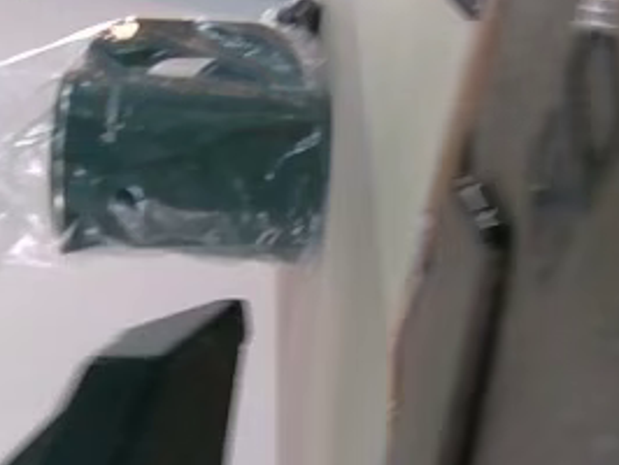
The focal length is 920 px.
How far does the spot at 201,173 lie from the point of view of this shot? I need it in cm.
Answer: Maybe 47.2 centimetres.
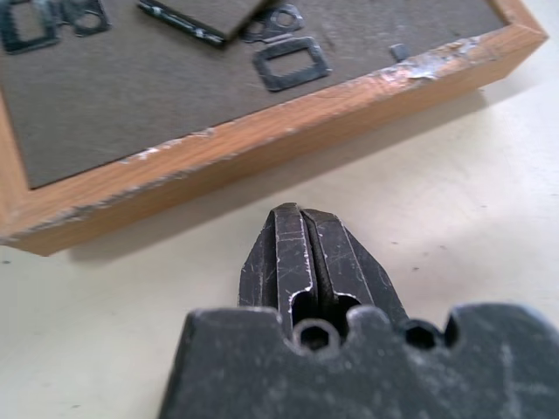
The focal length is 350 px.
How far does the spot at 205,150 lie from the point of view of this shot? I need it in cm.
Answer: Maybe 9.6 centimetres.
